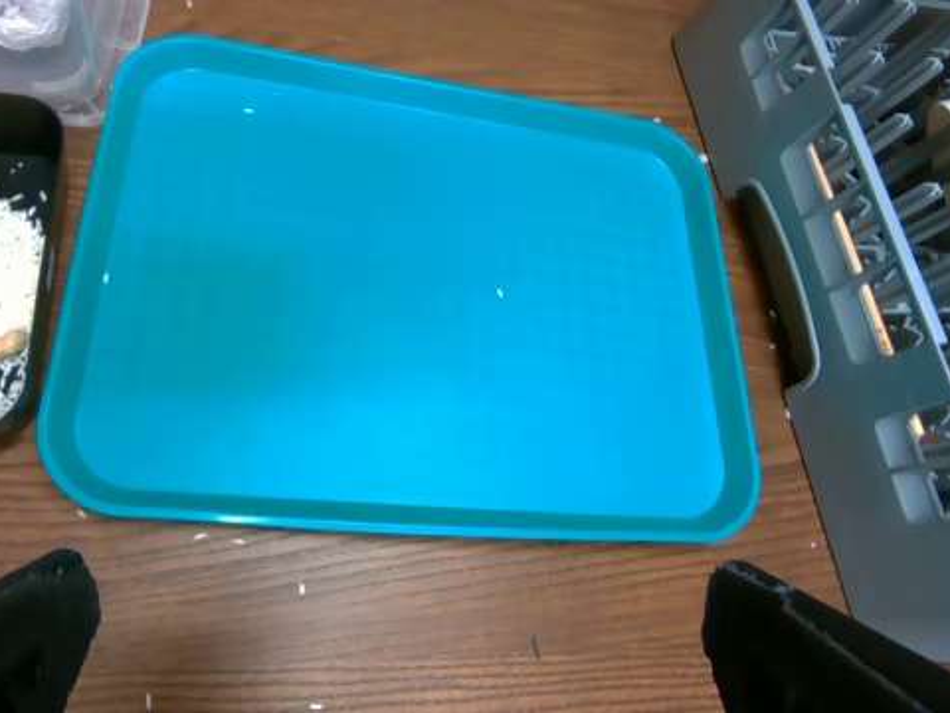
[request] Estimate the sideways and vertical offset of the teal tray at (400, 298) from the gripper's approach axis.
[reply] Left by 0.1 centimeters; down by 6.8 centimeters
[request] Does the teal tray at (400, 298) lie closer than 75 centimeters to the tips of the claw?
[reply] Yes
